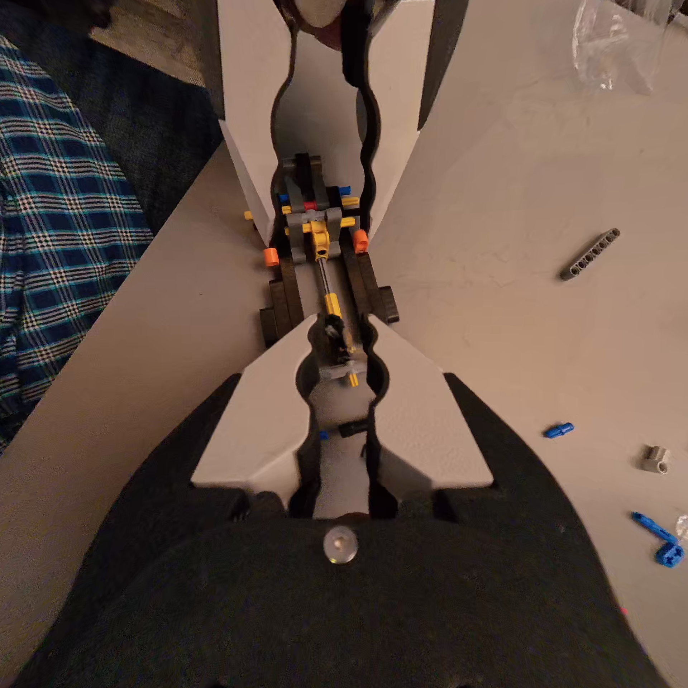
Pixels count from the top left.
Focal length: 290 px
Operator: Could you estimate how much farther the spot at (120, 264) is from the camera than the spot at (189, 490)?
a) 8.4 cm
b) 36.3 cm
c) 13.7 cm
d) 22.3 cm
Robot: c
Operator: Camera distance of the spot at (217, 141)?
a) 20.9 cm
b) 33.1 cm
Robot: a
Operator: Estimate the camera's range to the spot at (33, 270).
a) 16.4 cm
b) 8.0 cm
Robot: a
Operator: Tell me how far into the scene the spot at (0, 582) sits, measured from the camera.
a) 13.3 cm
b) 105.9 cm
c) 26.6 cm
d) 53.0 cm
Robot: a
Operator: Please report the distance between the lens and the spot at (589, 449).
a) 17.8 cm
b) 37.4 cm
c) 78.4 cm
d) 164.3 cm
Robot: a
